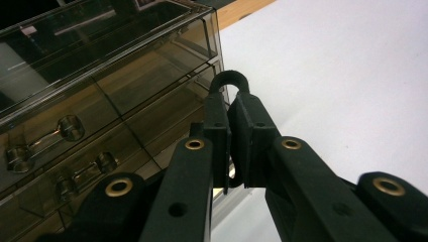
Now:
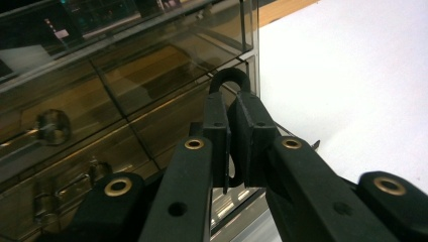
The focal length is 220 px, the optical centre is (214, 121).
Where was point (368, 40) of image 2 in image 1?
[322, 33]
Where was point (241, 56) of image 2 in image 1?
[209, 61]
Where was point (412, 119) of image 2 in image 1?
[348, 100]
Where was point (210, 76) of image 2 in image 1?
[188, 76]
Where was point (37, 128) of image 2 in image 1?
[60, 129]
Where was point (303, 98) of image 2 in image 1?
[267, 87]
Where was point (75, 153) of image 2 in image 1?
[85, 146]
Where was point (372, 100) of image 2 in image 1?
[321, 86]
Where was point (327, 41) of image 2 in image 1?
[288, 35]
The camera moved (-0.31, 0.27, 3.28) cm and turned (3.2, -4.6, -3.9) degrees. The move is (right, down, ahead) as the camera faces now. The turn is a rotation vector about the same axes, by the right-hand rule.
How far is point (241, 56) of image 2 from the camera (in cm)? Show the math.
In image 1: (209, 61)
Lens distortion: small
Without the rotation = (209, 61) rotated by (-3.2, 4.6, 3.9) degrees = (230, 74)
Shift in y = 74 - 56 = 18 px
Pixels from centre = 74 - 121 = -47 px
Depth = (focal length × move down - pixels from centre × move ahead) / shift = (220 × 0.27 - (-47) × 3.28) / 18 = (59.4 - (-154.16)) / 18 = 213.56 / 18 = 11.9 cm
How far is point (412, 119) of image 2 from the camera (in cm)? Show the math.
In image 1: (348, 100)
Lens distortion: small
Without the rotation = (348, 100) rotated by (-3.2, 4.6, 3.9) degrees = (374, 122)
Shift in x = 374 - 412 = -38 px
Pixels from centre = 374 - 214 = 160 px
Depth = (focal length × move right - pixels from centre × move ahead) / shift = (220 × (-0.31) - 160 × 3.28) / (-38) = (-68.2 - 524.8) / (-38) = -593 / (-38) = 15.6 cm
